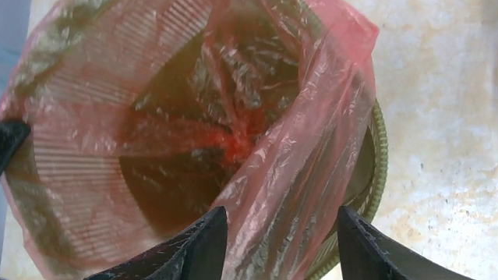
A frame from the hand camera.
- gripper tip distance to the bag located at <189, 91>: 9.6 inches
